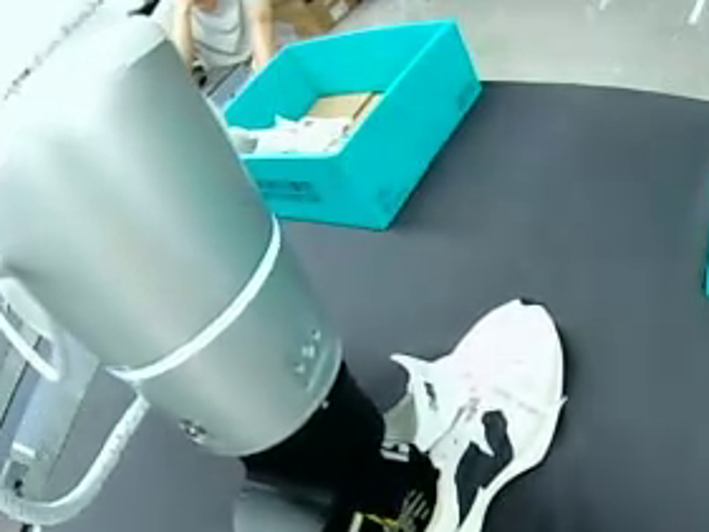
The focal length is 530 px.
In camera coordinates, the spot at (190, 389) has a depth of 0.206 meters.
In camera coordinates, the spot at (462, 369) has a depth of 0.461 meters.
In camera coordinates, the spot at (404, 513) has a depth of 0.363 meters.
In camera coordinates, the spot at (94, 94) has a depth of 0.151 meters.
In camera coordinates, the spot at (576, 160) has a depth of 0.615 meters.
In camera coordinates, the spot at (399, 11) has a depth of 3.189 meters.
